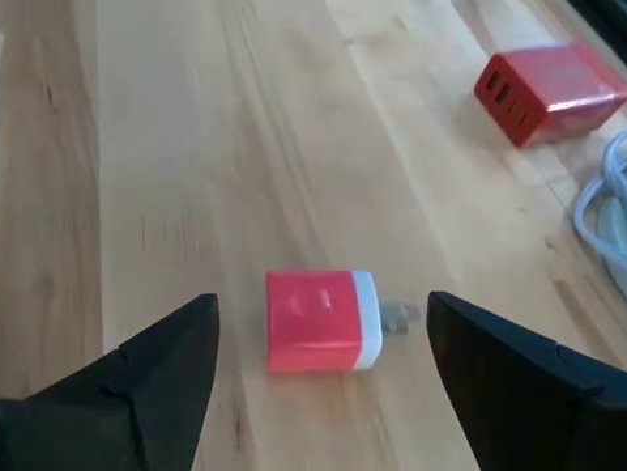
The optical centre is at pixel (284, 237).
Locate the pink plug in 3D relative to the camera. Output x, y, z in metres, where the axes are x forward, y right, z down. (0.123, 0.008, 0.025)
